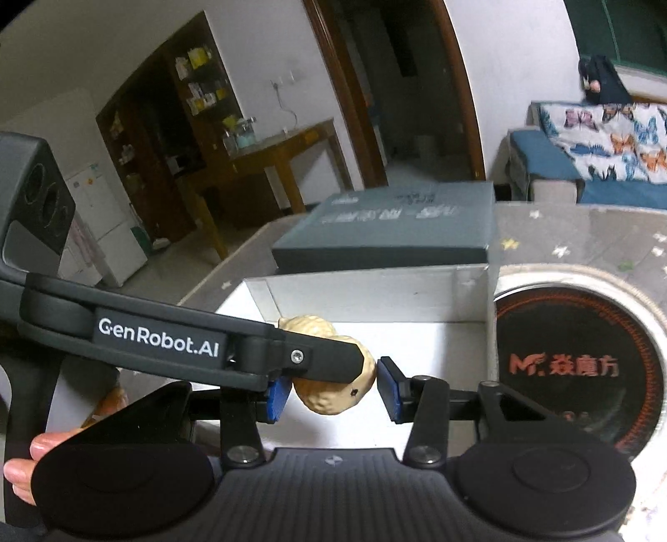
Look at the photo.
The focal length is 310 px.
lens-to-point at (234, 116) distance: 2.12 m
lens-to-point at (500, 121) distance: 1.42 m
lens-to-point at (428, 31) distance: 2.28 m
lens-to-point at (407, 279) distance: 0.27 m
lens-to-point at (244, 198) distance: 2.61 m
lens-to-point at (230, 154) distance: 1.71 m
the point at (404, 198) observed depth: 0.40 m
